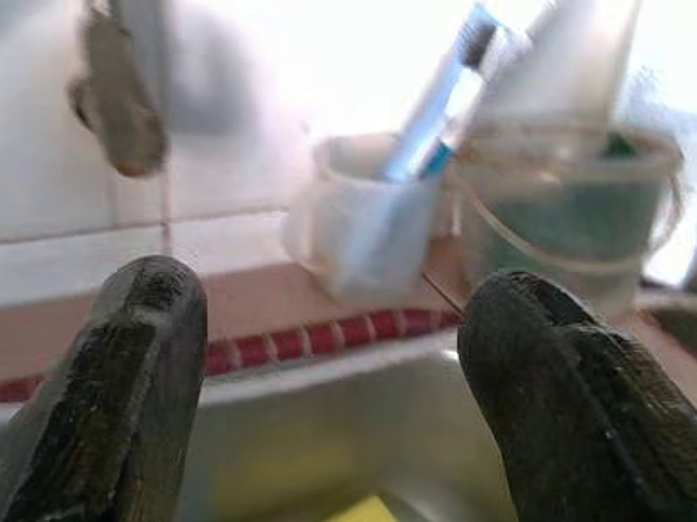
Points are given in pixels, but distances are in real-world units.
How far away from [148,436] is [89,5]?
0.849 ft

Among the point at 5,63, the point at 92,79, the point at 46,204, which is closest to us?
the point at 92,79

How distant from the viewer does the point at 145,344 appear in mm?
73

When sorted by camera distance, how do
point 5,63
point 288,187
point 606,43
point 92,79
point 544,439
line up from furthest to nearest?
1. point 606,43
2. point 288,187
3. point 5,63
4. point 92,79
5. point 544,439

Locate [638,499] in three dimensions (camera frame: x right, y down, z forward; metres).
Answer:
(0.026, 0.021, 0.064)

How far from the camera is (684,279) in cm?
43.2

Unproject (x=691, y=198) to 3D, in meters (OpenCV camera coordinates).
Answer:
(0.196, -0.037, 0.410)

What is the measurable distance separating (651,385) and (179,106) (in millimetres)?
308

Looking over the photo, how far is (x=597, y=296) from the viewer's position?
0.381m

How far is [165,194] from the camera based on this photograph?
1.190ft

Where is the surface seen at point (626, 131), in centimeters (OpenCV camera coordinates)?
(15.9, -7.5, 40.6)

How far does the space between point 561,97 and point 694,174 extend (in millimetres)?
93

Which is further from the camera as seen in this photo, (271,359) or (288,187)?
(288,187)

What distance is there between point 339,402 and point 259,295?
0.074 meters

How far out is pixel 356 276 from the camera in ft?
1.223

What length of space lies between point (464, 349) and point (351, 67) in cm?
29.4

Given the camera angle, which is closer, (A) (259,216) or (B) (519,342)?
(B) (519,342)

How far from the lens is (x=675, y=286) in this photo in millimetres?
435

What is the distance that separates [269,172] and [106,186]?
91mm

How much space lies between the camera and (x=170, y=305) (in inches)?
3.35

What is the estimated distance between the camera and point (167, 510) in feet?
0.246

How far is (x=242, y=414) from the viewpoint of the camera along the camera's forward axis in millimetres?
340

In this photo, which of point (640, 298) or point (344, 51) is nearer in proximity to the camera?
point (344, 51)
